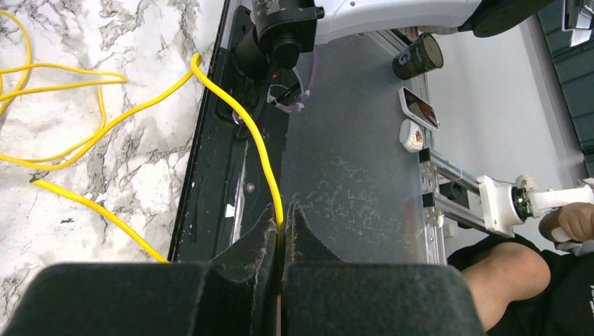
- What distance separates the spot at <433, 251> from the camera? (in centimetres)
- Roughly 64.7 cm from the viewpoint.
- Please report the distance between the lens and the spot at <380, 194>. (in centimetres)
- 57.8 cm or so.
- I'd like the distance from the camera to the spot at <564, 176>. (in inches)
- That's 68.4 in.
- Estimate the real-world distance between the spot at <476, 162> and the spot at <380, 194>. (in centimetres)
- About 192.8 cm.
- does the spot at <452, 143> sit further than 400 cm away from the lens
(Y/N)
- N
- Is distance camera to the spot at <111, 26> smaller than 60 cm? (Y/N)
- Y
